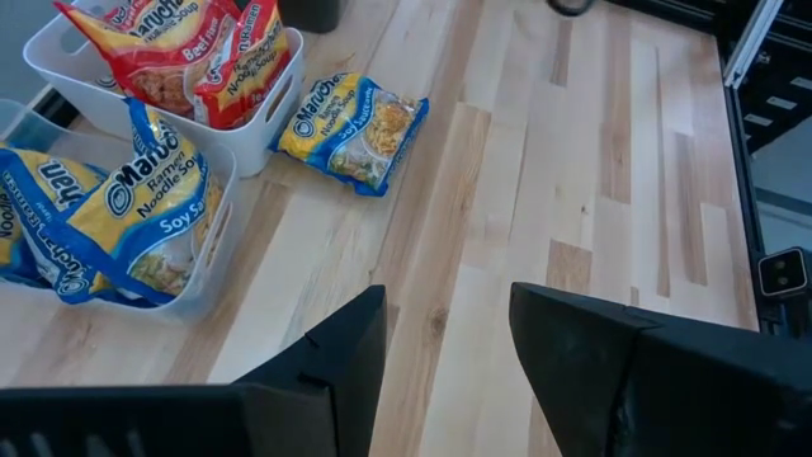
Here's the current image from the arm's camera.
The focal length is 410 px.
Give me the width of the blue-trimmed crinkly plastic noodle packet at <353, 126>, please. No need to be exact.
11 centimetres
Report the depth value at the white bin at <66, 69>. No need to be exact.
37 centimetres
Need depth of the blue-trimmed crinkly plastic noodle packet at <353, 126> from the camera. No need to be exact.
41 centimetres
